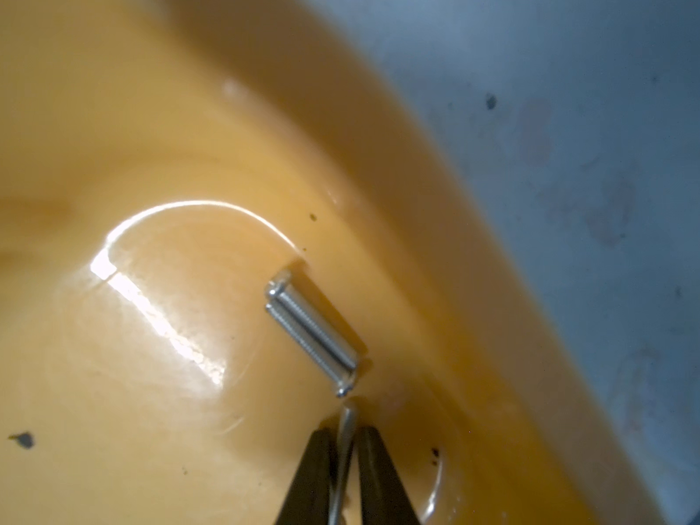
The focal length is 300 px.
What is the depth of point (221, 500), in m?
0.09
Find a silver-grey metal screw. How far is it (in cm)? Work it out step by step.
Location: (343, 376)
Endpoints: (280, 304), (350, 389)
Apparent size = √((350 - 280)² + (389 - 304)²) = 110 px
Actual size ≈ 3.2 cm
Depth = focal length · actual size / apparent size = 300 · 3.2 / 110 = 8.7 cm
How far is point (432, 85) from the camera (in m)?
0.08
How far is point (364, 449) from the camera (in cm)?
8.4
